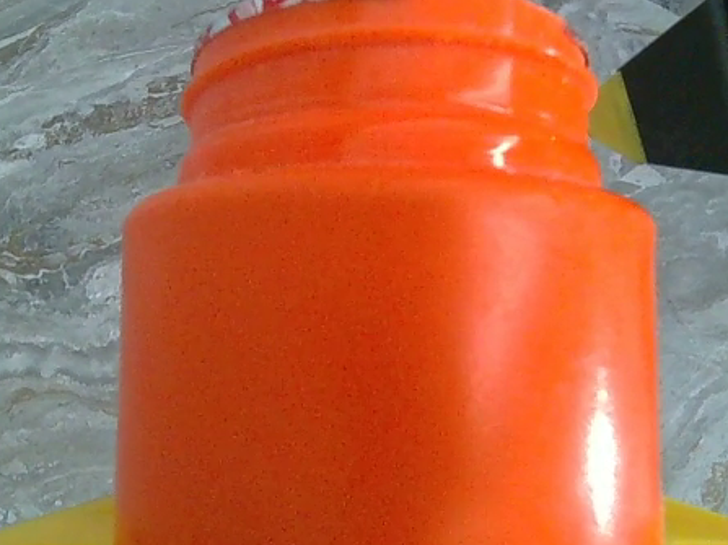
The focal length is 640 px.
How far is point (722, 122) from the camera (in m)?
0.207
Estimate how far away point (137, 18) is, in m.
0.458
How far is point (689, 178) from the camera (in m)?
0.462
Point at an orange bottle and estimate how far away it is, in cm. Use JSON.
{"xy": [383, 371], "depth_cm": 4.9}
